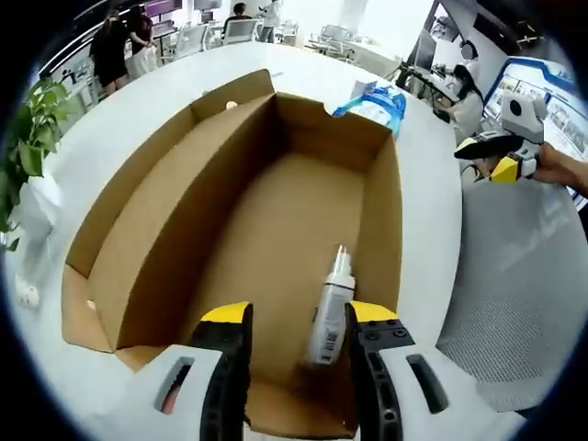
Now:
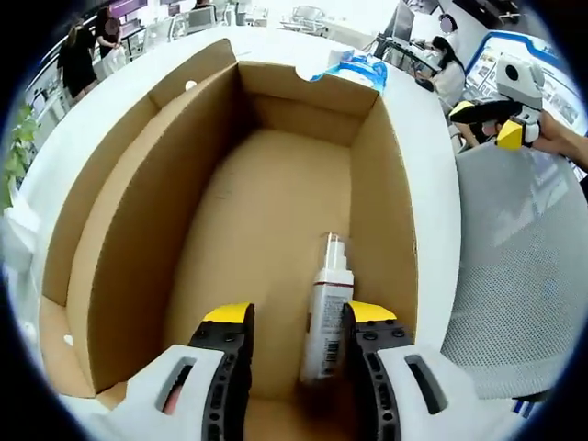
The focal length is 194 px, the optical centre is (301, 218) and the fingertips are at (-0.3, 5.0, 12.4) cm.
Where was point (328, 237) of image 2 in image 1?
[339, 248]
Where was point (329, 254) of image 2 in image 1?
[337, 261]
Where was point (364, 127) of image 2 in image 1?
[376, 158]
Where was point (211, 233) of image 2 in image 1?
[239, 238]
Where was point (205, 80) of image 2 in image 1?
[246, 105]
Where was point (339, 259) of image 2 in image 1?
[345, 267]
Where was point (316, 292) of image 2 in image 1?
[324, 291]
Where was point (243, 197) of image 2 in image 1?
[270, 209]
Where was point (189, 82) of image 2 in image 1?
[230, 102]
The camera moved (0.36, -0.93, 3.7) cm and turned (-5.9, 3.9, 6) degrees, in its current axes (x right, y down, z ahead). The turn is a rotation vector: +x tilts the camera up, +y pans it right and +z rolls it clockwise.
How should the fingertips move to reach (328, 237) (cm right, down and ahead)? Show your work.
In image 1: (339, 248)
Lens distortion: too large to triangulate
Depth by eye ≈ 15.5 cm
Right of the camera = (x - centre x) × depth / focal length = (328 - 301) × 15.5 / 194 = 2.2 cm
Down from the camera = (y - centre y) × depth / focal length = (237 - 218) × 15.5 / 194 = 1.5 cm
Offset = (right, down, depth) - fingertips = (2.2, 1.5, 15.5) - (-0.3, 5.0, 12.4) = (2.5, -3.5, 3.1) cm
Between the fingers? no
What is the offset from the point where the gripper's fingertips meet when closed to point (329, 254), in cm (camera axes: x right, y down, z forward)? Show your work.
In image 1: (337, 261)
Lens distortion: small
With the camera's turn undone = (337, 261) rotated by (5.9, -3.9, -6) degrees = (326, 237)
Parallax in y = 237 - 254 = -17 px
Pixels from centre = 237 - 218 = 19 px
Depth = (focal length × move down - pixels from centre × move ahead) / parallax = (194 × (-0.93) - 19 × 3.7) / (-17) = (-180.42 - 70.3) / (-17) = -250.72 / (-17) = 14.7 cm
Right of the camera = (x - centre x) × depth / focal length = (329 - 301) × 14.7 / 194 = 2.1 cm
Down from the camera = (y - centre y) × depth / focal length = (254 - 218) × 14.7 / 194 = 2.7 cm
Offset = (right, down, depth) - fingertips = (2.1, 2.7, 14.7) - (-0.3, 5.0, 12.4) = (2.4, -2.3, 2.3) cm
Between the fingers? no
